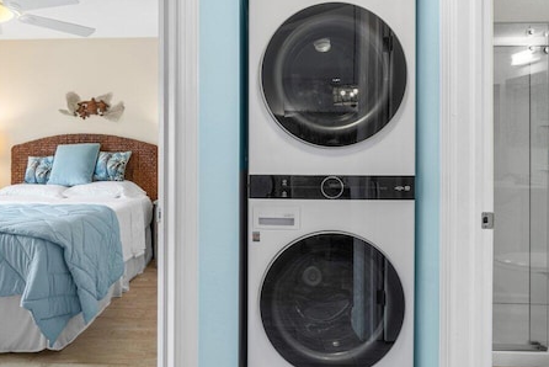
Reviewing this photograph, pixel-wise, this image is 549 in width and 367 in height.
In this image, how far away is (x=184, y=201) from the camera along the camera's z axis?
1692 millimetres

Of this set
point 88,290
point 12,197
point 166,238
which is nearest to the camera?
point 166,238

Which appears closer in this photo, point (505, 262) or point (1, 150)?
point (505, 262)

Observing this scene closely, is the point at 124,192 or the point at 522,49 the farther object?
the point at 124,192

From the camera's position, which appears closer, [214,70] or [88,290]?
[214,70]

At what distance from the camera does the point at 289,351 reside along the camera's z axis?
6.34 feet

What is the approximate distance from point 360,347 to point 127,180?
3.69 metres

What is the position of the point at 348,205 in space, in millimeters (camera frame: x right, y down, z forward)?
(306, 87, 1917)

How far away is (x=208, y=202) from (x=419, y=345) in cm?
109

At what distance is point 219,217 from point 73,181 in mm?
3523

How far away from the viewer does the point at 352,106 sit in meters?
1.88

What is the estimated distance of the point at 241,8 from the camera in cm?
219

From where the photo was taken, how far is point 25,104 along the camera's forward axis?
5168 mm

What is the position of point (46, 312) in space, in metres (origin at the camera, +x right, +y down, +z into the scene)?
(-1.28, 0.72, 2.51)

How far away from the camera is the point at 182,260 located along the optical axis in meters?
1.70

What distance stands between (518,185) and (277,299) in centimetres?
172

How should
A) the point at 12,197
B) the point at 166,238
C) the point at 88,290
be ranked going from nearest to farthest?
1. the point at 166,238
2. the point at 88,290
3. the point at 12,197

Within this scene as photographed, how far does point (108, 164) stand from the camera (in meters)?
4.82

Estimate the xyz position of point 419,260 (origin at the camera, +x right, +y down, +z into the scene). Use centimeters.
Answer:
(61, 32, 199)

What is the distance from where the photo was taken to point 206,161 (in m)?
1.74

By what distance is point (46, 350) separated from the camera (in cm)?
276

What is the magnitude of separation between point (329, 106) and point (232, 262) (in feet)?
2.48

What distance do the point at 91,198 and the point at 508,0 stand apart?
3.80 meters
